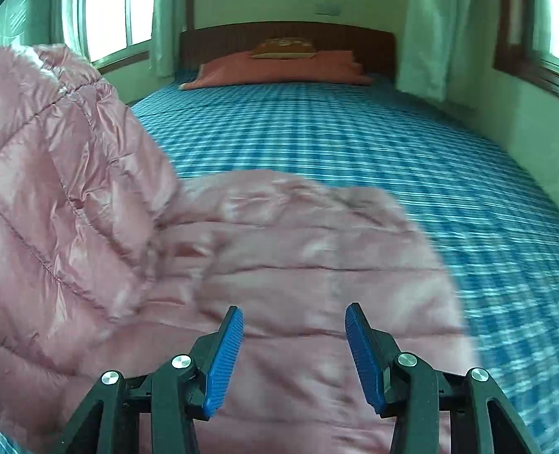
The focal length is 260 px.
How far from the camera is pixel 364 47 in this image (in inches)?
49.59

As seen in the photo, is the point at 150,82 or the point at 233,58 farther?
the point at 150,82

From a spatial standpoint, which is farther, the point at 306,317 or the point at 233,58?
the point at 233,58

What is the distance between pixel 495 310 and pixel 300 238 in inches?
8.52

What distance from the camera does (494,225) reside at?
275 mm

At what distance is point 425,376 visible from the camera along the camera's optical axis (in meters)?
0.058

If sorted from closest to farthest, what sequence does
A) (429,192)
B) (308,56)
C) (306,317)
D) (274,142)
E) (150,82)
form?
(306,317), (429,192), (274,142), (308,56), (150,82)

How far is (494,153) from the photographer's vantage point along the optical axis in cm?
50.9

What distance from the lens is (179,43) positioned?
4.277 ft

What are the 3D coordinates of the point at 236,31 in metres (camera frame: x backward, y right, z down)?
(-1.265, -0.292, -1.249)

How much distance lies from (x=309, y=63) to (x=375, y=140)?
84.2 cm

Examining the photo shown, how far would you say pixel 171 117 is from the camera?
2.220ft

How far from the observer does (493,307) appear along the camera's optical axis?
18.1 cm

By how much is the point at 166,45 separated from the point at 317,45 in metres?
0.958

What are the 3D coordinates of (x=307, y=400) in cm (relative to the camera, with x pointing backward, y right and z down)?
(-13.3, 1.6, 10.8)

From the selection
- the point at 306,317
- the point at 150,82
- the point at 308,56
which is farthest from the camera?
the point at 150,82

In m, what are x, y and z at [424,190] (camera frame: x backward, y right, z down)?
(-0.337, 0.215, -0.059)

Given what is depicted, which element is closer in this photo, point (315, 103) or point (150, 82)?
point (315, 103)

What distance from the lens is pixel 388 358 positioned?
7.1cm

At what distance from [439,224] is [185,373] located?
12.56 inches

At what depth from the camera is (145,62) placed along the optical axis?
1.412 metres

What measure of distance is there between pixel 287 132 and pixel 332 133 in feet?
0.300

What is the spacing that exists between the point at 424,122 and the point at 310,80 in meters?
0.614
